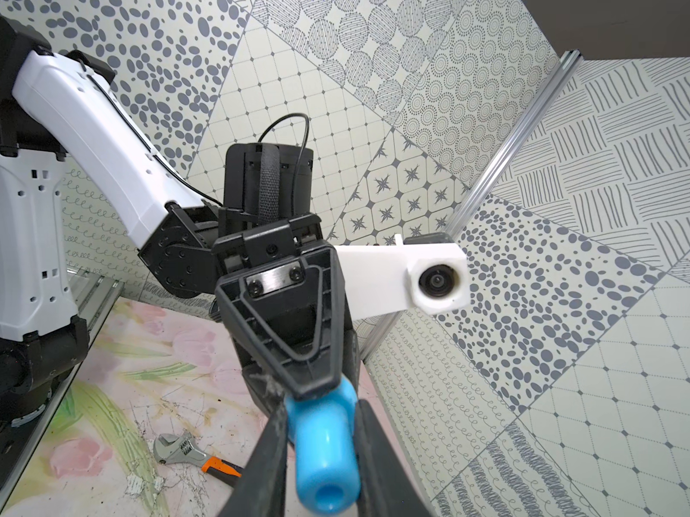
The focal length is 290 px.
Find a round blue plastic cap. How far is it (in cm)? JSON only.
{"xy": [328, 485], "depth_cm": 7.4}
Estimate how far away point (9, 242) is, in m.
0.290
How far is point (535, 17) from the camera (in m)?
0.632
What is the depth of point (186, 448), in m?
0.458
